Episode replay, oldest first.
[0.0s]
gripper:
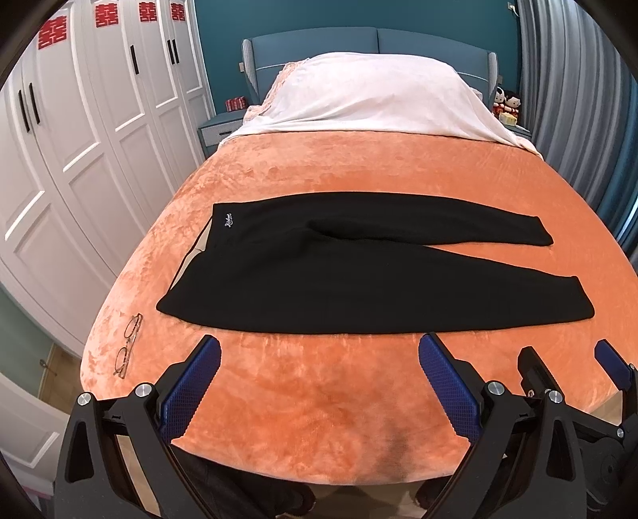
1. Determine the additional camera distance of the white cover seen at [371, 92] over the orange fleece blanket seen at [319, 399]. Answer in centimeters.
60.8 centimeters.
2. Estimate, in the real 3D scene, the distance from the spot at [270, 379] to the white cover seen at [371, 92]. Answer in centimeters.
116.6 centimeters.
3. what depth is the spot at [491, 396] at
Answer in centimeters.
6.3 centimeters.
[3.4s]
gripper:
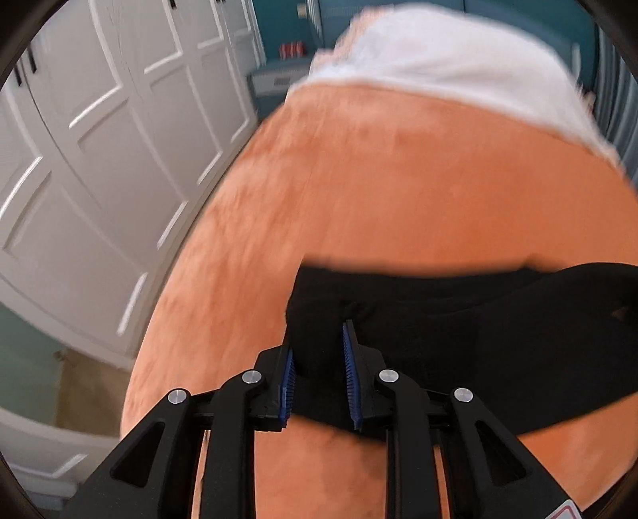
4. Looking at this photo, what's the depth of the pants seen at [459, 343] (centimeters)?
18.2 centimeters.
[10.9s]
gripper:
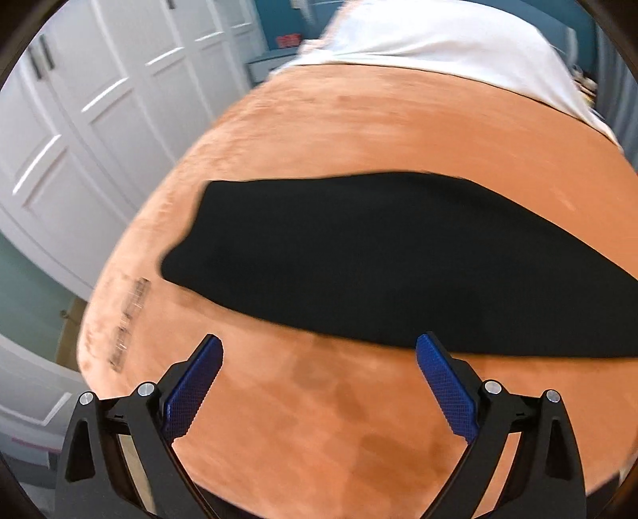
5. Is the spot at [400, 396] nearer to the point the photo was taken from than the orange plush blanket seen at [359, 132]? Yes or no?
Yes.
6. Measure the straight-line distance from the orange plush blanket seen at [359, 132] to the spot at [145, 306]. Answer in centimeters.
45.1 centimeters.
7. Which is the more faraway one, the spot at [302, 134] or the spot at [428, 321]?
The spot at [302, 134].
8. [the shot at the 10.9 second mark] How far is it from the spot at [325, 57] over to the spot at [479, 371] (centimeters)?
117.5 centimeters.
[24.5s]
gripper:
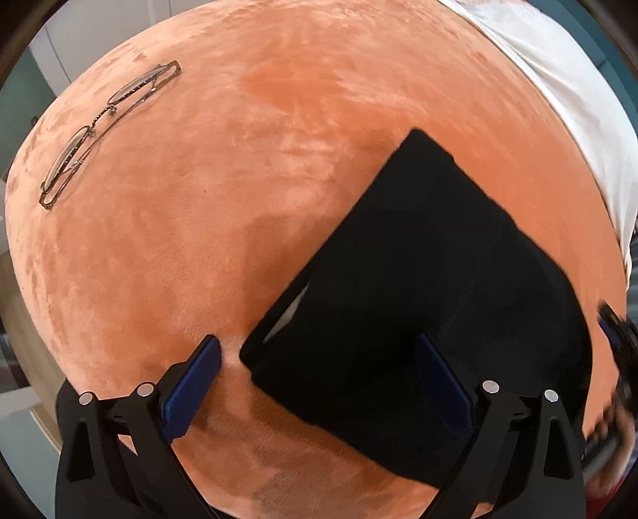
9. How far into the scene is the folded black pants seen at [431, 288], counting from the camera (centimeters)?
11.5 centimeters.
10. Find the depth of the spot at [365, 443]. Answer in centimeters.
9.9 centimeters.
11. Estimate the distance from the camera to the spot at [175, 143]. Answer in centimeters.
10.5 centimeters.
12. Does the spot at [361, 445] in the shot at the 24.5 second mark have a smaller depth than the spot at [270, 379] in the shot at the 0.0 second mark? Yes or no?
Yes.
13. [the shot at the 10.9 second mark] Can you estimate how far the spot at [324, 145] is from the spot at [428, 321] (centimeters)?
33.4 centimeters.
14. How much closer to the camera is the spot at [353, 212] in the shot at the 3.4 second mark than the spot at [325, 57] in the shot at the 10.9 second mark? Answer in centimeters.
39.5 centimeters.
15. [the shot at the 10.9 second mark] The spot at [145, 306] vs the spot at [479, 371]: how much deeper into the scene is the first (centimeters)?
9.1 centimeters.
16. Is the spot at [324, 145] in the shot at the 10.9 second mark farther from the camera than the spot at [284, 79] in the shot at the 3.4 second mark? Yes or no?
No.
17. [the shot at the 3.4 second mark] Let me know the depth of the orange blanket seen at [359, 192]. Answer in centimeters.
40.9 centimeters.
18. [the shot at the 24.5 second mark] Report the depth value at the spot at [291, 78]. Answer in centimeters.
13.3 centimeters.
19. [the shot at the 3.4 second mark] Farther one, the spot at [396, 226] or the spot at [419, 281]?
The spot at [396, 226].
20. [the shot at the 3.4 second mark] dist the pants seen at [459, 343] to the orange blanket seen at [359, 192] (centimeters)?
30.5 centimeters.
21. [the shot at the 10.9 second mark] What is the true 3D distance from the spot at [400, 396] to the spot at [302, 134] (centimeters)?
45.0 centimeters.
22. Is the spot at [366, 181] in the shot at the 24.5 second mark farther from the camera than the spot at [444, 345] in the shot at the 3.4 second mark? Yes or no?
No.
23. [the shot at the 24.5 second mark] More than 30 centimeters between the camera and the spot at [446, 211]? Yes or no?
No.
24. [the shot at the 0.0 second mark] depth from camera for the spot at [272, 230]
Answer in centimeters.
51.9 centimeters.
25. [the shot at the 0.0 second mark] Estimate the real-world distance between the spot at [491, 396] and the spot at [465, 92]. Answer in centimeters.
137.1 centimeters.
